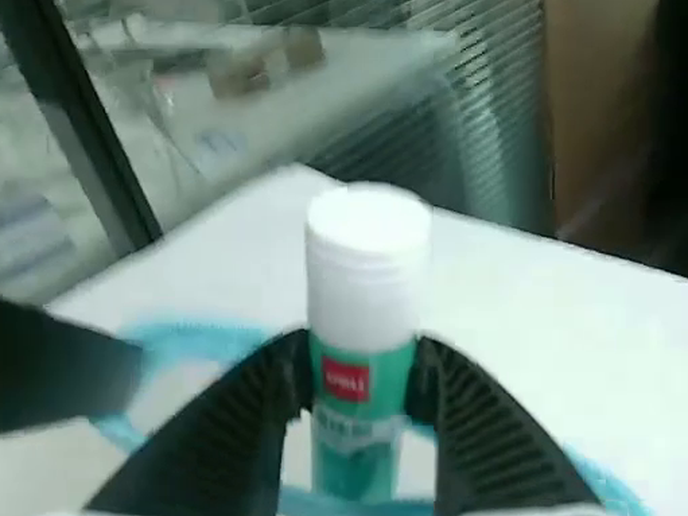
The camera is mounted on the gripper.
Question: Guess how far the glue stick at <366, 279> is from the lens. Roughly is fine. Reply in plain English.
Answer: 117 mm or so.

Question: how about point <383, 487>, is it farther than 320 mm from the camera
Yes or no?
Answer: No.

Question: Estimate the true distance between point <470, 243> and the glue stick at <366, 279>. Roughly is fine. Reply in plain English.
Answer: Just about 429 mm.

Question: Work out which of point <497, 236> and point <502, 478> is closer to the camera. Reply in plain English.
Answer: Point <502, 478> is in front.

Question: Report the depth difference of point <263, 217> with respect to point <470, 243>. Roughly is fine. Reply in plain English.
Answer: Around 130 mm, I think.

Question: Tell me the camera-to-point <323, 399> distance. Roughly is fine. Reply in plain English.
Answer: Estimated at 136 mm.

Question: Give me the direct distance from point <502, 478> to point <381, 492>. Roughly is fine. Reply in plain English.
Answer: That's roughly 66 mm.

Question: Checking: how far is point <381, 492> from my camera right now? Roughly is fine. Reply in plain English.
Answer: The depth is 150 mm.

